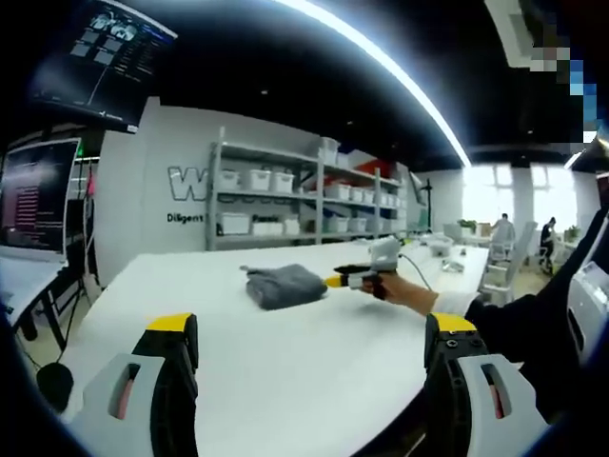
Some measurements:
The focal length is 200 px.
pixel (449, 188) z distance from camera - 5.00 m
pixel (344, 188) z distance from camera - 3.40 m
pixel (463, 168) z distance from camera - 4.55 m
pixel (222, 342) z distance from camera - 0.30 m
